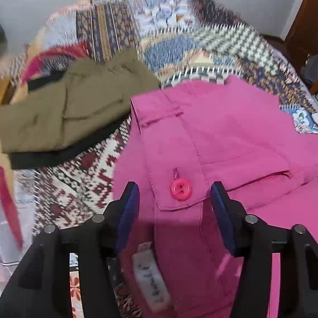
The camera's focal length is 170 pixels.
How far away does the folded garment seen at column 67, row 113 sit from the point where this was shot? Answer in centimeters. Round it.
about 26 cm
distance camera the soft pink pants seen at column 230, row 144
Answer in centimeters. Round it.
about 14 cm
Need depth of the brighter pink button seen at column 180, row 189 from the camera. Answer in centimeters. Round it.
about 12 cm
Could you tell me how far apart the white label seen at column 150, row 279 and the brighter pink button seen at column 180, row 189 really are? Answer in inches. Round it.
about 3 in
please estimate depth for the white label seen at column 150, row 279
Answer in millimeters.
about 94 mm
